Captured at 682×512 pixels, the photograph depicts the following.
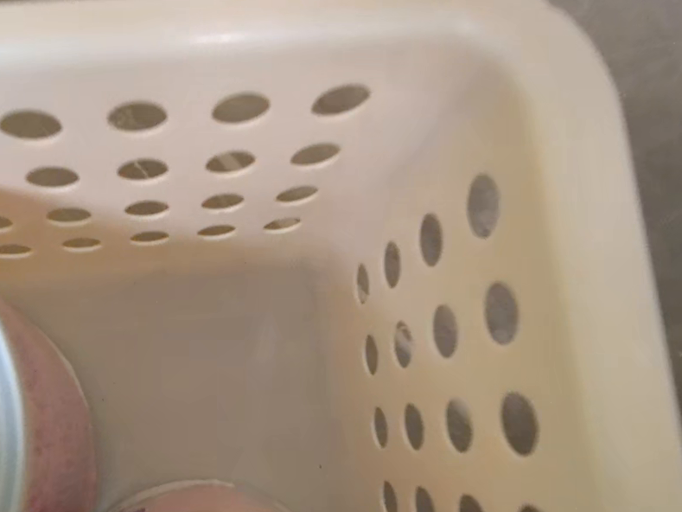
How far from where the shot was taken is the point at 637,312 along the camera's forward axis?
0.256ft

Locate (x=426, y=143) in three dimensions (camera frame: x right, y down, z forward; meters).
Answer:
(0.013, -0.017, 0.109)

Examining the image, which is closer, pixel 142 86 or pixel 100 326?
pixel 142 86

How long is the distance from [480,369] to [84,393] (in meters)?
0.089

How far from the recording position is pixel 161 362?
13.7 centimetres

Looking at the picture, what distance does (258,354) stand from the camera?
0.145 m

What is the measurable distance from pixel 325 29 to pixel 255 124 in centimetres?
1.8

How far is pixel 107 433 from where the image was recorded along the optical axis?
5.08 inches

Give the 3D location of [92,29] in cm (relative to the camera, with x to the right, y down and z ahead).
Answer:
(-3.2, -2.7, 7.4)

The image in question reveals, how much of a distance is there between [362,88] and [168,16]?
0.108 feet

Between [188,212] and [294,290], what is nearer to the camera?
[188,212]

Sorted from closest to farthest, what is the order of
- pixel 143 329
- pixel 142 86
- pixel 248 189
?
1. pixel 142 86
2. pixel 248 189
3. pixel 143 329

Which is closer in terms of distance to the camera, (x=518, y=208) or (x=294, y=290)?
(x=518, y=208)

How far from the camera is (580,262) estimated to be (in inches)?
3.11

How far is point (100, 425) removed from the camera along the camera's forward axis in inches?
5.08

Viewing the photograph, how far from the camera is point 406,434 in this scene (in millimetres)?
122

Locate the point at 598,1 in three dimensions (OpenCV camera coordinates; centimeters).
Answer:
(6.8, -6.4, 20.1)

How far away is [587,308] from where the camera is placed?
0.078 meters

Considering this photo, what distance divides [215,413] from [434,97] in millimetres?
82

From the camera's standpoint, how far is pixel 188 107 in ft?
0.290

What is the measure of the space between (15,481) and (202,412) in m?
0.072

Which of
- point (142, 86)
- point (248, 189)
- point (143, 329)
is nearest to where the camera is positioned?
point (142, 86)

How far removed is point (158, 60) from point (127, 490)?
94mm
